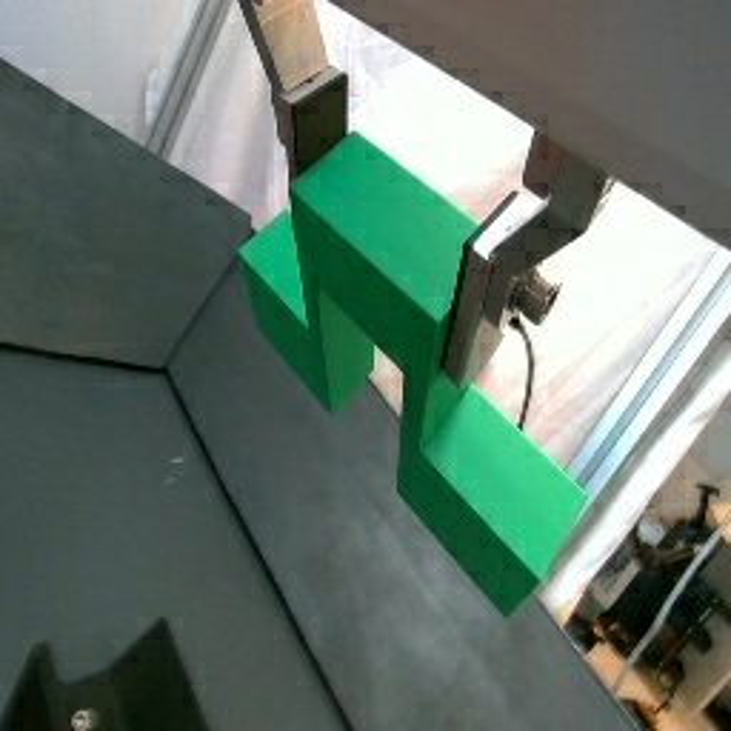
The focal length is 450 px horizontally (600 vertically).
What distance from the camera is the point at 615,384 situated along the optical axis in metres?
0.51

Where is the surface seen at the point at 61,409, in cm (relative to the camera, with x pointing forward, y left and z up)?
(42.2, 28.1, -2.9)

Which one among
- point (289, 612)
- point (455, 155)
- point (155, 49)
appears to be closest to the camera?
point (289, 612)

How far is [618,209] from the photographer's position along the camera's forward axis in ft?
1.72

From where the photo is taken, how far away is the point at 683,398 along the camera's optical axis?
18.96 inches

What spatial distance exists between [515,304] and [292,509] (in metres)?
0.41

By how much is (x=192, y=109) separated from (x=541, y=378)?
771 mm

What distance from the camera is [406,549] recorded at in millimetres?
465

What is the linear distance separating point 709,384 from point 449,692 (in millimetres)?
366

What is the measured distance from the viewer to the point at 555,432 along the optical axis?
540 millimetres

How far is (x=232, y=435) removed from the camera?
1.726ft

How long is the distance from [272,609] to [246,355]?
0.25 m

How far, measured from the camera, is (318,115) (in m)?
0.14

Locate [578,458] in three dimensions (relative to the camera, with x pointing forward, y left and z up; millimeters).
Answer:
(512, -255, -77)

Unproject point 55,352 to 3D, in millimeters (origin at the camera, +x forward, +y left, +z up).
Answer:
(457, 311, 12)

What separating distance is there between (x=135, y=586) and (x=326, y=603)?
176mm

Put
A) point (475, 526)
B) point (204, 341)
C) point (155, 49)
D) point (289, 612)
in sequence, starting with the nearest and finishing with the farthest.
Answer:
point (475, 526) → point (289, 612) → point (204, 341) → point (155, 49)

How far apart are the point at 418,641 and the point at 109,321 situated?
0.42 meters

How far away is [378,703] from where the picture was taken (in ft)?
1.31

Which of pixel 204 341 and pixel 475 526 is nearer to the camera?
pixel 475 526

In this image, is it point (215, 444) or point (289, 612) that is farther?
point (215, 444)

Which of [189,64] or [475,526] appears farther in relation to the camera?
[189,64]

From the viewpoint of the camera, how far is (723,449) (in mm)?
1317
